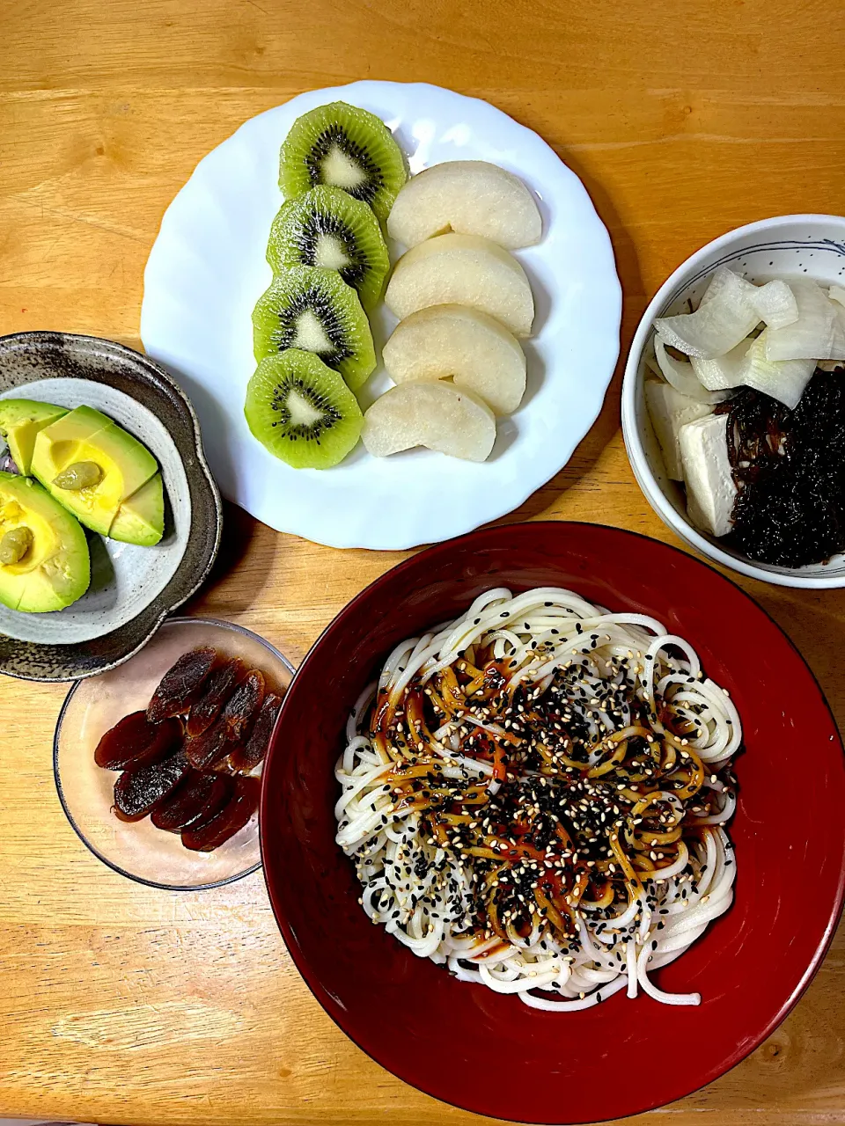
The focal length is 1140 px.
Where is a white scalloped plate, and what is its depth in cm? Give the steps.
Position in the image: (239, 272)
Edges: (144, 281), (611, 373)
Size in pixels = sqrt((611 - 144)^2 + (373 - 281)^2) = 476 px
Actual size ≈ 19.5 cm
Depth = focal length * actual size / size in pixels = 1140 * 19.5 / 476 = 46.7 cm
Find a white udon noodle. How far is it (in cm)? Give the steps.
Position in the image: (406, 844)
Edges: (541, 588), (544, 1006)
Size in pixels = sqrt((544 - 541)^2 + (1006 - 588)^2) = 418 px
Actual size ≈ 16.0 cm
Depth = focal length * actual size / size in pixels = 1140 * 16.0 / 418 = 43.6 cm
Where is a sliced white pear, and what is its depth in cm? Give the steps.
Position in the image: (466, 205)
Edges: (394, 203), (536, 208)
Size in pixels = sqrt((536 - 394)^2 + (208 - 203)^2) = 142 px
Actual size ≈ 5.7 cm
Depth = focal length * actual size / size in pixels = 1140 * 5.7 / 142 = 45.8 cm
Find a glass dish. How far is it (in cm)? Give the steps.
Position in the image: (99, 783)
Edges: (132, 877), (172, 618)
Size in pixels = sqrt((172 - 132)^2 + (877 - 618)^2) = 262 px
Actual size ≈ 11.1 cm
Depth = focal length * actual size / size in pixels = 1140 * 11.1 / 262 = 48.3 cm
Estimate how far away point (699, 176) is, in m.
0.478
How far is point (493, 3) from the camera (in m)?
0.482
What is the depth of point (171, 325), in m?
0.470
